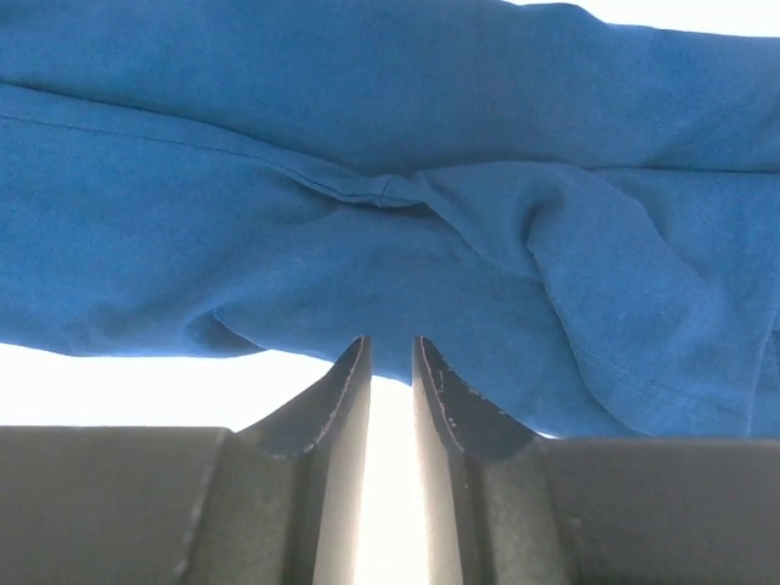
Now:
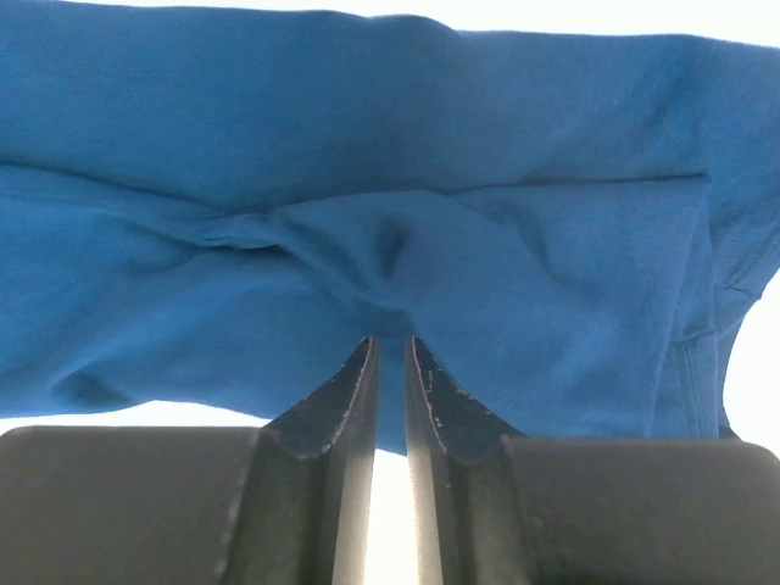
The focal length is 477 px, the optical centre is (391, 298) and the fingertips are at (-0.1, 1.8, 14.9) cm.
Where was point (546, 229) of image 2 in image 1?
[667, 211]
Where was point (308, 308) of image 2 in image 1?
[436, 268]
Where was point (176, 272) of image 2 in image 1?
[314, 224]
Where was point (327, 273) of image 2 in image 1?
[462, 234]
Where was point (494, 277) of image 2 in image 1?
[621, 249]
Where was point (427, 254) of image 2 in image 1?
[561, 223]
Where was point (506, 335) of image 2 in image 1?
[629, 302]
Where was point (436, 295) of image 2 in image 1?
[570, 259]
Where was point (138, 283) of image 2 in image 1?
[276, 232]
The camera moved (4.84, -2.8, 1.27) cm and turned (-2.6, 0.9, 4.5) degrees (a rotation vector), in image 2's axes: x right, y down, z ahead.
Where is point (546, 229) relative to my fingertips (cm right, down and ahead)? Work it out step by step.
Match in image 1: (667, 211)
Lens distortion: small
With the camera's turn undone = (667, 211) rotated by (2.6, -0.9, -4.5) degrees = (651, 168)
Disparity in x = 651 - 546 = 105 px
Pixels from centre = 651 - 391 = 260 px
Depth = (focal length * move right - pixels from centre * move ahead) / disparity = (477 * 4.84 - 260 * 1.27) / 105 = (2308.68 - 330.2) / 105 = 1978.48 / 105 = 18.8 cm
Right of the camera = (x - centre x) * depth / focal length = (546 - 391) * 18.8 / 477 = 6.1 cm
Down from the camera = (y - centre y) * depth / focal length = (229 - 298) * 18.8 / 477 = -2.7 cm
Offset = (right, down, depth) - fingertips = (6.1, -2.7, 18.8) - (-0.1, 1.8, 14.9) = (6.2, -4.5, 3.9) cm
Would closing now pinch that exact spot? no
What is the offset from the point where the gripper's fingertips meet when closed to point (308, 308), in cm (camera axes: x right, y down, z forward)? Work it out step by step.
Match in image 1: (436, 268)
Lens distortion: small
With the camera's turn undone = (436, 268) rotated by (2.6, -0.9, -4.5) degrees = (425, 243)
Disparity in x = 425 - 308 = 117 px
Pixels from centre = 425 - 391 = 34 px
Depth = (focal length * move right - pixels from centre * move ahead) / disparity = (477 * 4.84 - 34 * 1.27) / 117 = (2308.68 - 43.18) / 117 = 2265.5 / 117 = 19.4 cm
Right of the camera = (x - centre x) * depth / focal length = (308 - 391) * 19.4 / 477 = -3.4 cm
Down from the camera = (y - centre y) * depth / focal length = (308 - 298) * 19.4 / 477 = 0.4 cm
Offset = (right, down, depth) - fingertips = (-3.4, 0.4, 19.4) - (-0.1, 1.8, 14.9) = (-3.3, -1.4, 4.5) cm
Would closing now pinch that exact spot? no
